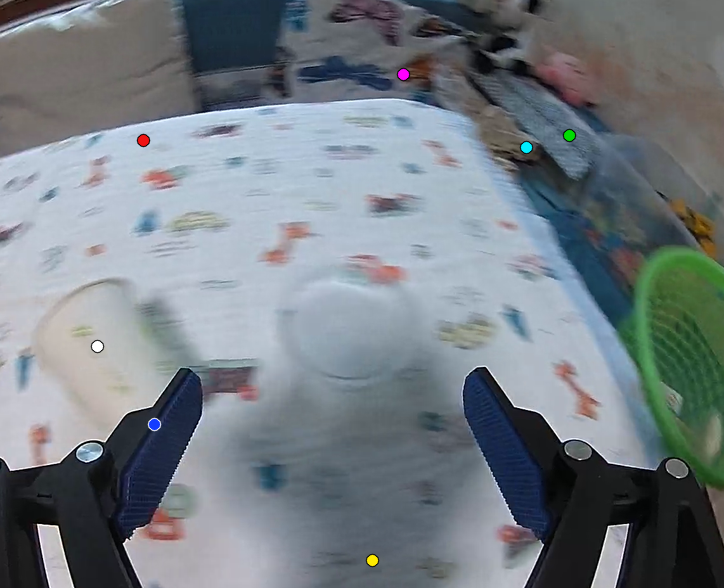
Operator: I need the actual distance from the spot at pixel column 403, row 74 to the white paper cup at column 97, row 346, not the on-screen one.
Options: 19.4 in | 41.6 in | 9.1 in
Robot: 41.6 in
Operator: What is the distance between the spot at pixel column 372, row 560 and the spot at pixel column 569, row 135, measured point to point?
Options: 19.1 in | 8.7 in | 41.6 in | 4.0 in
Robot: 41.6 in
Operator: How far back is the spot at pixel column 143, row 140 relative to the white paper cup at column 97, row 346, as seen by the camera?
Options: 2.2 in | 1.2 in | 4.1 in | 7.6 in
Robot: 7.6 in
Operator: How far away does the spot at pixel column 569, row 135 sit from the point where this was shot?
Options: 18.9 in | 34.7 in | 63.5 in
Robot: 34.7 in
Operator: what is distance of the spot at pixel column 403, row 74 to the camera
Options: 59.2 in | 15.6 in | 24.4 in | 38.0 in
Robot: 38.0 in
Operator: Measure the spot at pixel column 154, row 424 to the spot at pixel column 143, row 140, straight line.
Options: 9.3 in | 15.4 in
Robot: 15.4 in
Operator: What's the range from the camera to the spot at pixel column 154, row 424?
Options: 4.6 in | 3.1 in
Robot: 3.1 in
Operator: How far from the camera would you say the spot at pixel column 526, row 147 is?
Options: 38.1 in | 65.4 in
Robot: 38.1 in
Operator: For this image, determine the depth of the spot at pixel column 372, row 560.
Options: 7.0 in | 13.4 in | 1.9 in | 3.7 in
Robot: 7.0 in
